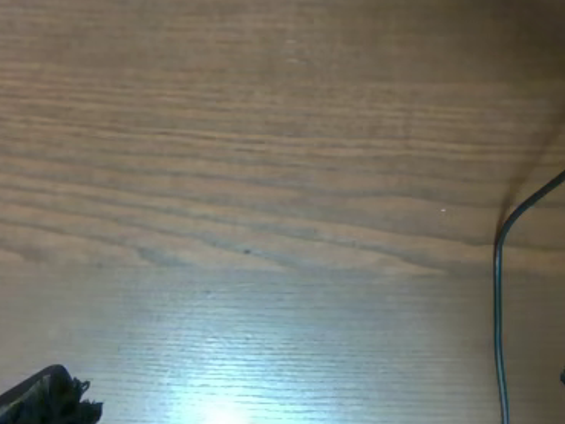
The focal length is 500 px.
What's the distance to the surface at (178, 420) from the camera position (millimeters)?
About 350 millimeters.

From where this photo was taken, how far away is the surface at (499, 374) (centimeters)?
About 33.3 centimeters.

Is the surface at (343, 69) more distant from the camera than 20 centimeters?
yes

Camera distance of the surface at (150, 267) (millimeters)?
Maybe 346 millimeters.

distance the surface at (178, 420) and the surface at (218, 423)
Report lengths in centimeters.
It comes to 2.8 centimeters.

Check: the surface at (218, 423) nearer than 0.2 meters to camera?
no

